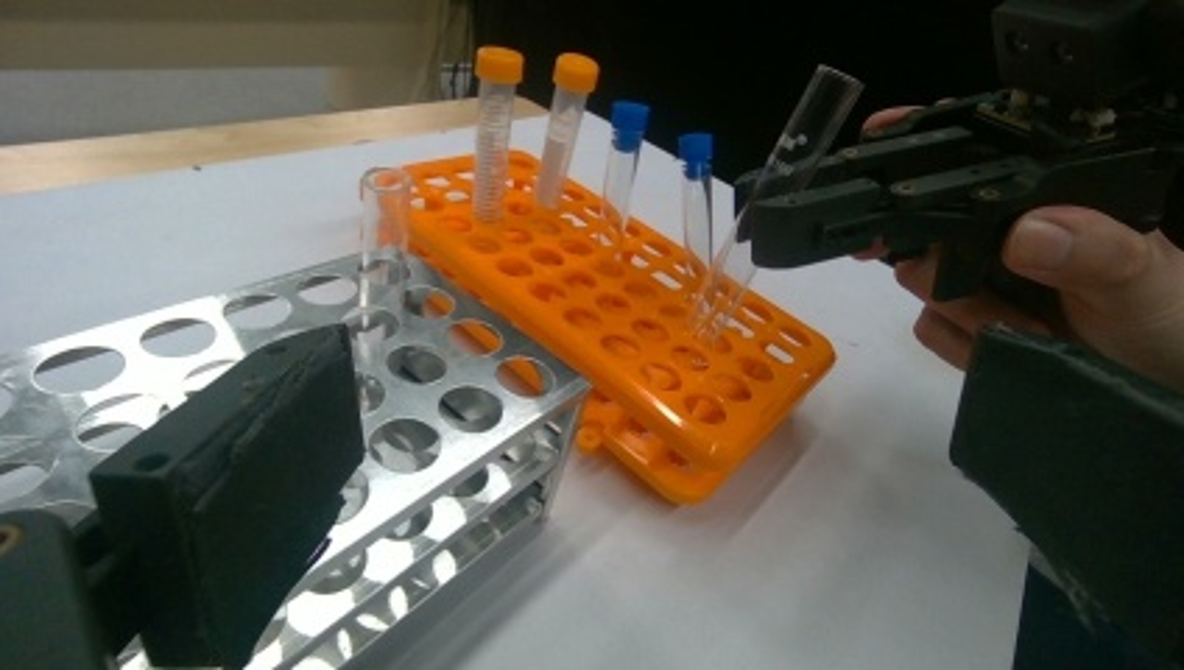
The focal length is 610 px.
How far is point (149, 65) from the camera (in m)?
1.342
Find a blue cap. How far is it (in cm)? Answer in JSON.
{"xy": [629, 113], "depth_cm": 27.0}
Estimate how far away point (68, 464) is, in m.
0.133
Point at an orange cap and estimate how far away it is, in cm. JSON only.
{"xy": [498, 62], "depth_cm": 27.1}
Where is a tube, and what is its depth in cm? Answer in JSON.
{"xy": [576, 71], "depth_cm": 29.3}
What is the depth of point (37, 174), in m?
0.372
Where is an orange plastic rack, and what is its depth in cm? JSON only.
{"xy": [688, 403], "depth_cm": 24.8}
